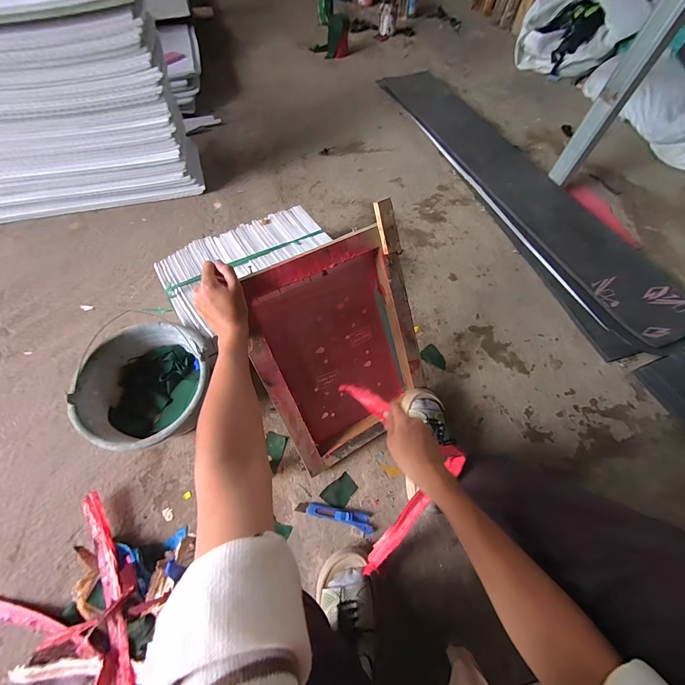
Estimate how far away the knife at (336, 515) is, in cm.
59.9
